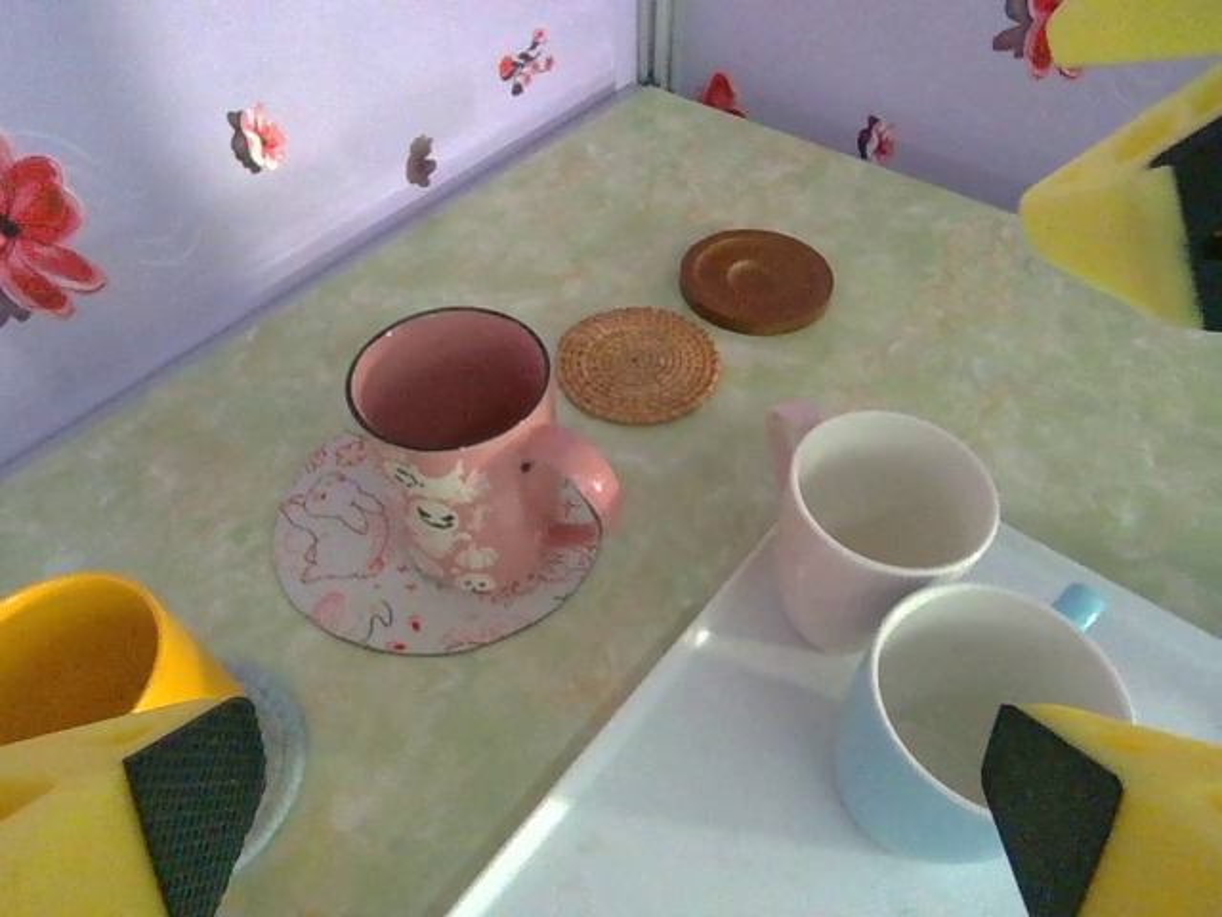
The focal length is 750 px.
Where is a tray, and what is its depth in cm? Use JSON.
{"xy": [697, 807], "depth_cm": 31.9}
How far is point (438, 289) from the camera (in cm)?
54.8
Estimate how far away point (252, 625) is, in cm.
37.8
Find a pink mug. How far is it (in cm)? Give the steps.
Pixel: (451, 390)
Endpoints: (402, 319), (536, 566)
Size in pixels = √((536 − 402)² + (566 − 319)²) = 281 px
Real size ≈ 13.5 cm
Depth = focal length × real size ÷ size in pixels = 750 × 13.5 ÷ 281 = 36.0 cm
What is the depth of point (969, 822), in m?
0.229
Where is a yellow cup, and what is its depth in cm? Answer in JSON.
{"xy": [96, 650], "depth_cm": 29.6}
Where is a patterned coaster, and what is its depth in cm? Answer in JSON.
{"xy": [346, 572], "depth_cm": 39.5}
